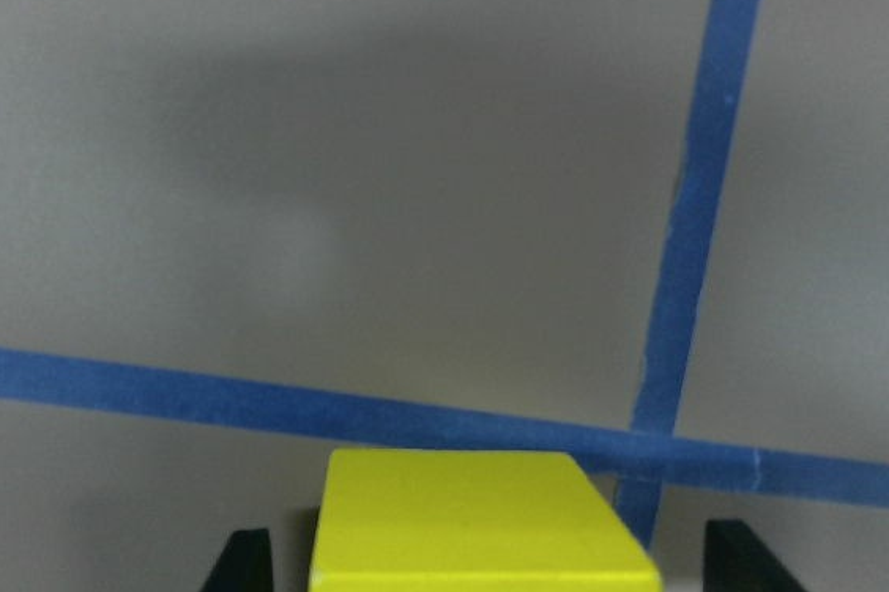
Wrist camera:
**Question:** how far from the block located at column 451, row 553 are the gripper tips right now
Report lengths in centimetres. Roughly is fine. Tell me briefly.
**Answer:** Close to 6 cm.

